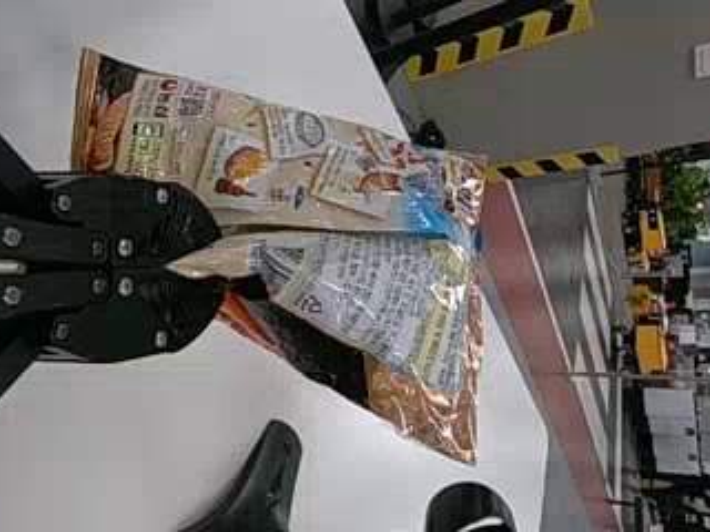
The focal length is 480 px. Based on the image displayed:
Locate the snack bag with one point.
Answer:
(260, 167)

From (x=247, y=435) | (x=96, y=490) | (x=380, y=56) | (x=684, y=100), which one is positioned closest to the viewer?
(x=96, y=490)

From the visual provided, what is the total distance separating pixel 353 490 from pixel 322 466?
0.057 meters

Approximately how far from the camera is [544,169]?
89.49 inches

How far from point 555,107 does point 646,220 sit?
161.60 inches

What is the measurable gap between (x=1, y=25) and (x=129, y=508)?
0.269 m

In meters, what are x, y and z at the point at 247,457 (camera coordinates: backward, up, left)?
(-0.362, -0.143, 0.080)

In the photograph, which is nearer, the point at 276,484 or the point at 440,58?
the point at 276,484

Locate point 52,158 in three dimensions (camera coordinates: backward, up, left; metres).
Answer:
(-0.254, 0.056, 0.157)

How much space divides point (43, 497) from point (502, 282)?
9.494 feet

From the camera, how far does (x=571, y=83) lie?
1.962 meters

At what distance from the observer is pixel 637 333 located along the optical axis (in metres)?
5.995

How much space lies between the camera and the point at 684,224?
5.314 meters

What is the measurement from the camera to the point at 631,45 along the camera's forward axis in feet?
5.878

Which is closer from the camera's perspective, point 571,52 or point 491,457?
point 491,457

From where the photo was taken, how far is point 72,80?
265 mm

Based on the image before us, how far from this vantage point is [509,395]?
86.9 cm

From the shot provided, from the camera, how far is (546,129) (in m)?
2.142
